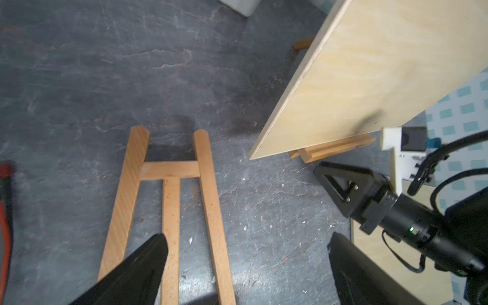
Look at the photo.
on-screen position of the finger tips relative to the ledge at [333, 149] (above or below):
Below.
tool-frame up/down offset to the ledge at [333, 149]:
4.3 cm down.
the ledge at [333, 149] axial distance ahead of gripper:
19.1 cm.
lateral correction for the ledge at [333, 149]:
Right.
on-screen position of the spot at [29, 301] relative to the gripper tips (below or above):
Below.
